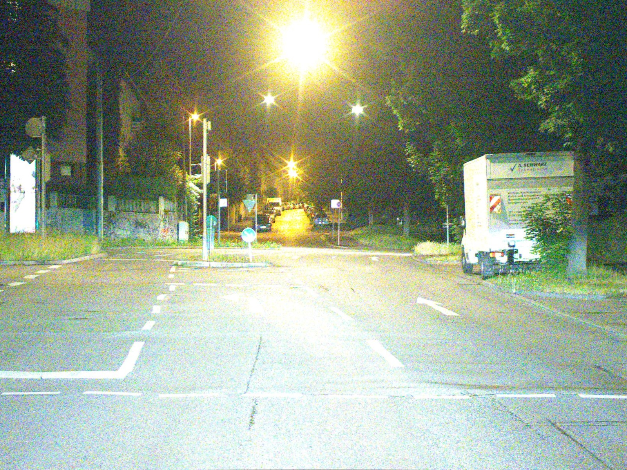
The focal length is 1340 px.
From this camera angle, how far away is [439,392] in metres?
11.8

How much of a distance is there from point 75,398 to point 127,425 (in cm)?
178

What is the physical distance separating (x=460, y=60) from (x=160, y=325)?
97.3ft

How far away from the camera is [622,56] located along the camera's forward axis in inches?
1025

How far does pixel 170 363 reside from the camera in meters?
14.0

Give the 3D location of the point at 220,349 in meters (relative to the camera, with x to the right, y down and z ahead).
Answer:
(-1.07, 1.31, 15.44)

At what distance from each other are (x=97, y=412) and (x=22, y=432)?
3.54ft

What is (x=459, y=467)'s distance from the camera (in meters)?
8.41

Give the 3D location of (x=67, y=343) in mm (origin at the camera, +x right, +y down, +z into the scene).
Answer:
(-2923, 1278, 15958)

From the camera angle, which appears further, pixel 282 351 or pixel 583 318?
pixel 583 318

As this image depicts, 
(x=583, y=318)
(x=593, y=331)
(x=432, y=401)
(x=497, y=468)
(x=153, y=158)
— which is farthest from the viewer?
(x=153, y=158)

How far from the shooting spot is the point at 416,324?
1942 cm

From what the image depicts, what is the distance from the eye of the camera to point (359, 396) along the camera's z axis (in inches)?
467

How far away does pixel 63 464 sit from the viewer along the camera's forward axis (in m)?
8.28

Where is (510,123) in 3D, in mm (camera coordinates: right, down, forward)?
(6217, -3510, 42450)

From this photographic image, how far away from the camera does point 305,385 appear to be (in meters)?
12.3

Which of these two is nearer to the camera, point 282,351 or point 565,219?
point 282,351

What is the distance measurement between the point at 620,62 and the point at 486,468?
2506cm

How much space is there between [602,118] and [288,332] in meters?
11.6

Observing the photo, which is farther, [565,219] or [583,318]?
[565,219]

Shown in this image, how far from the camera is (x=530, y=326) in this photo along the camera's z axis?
19606 mm

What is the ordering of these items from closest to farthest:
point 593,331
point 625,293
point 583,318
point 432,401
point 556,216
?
1. point 432,401
2. point 593,331
3. point 583,318
4. point 625,293
5. point 556,216

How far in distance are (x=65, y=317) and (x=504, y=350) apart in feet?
23.2
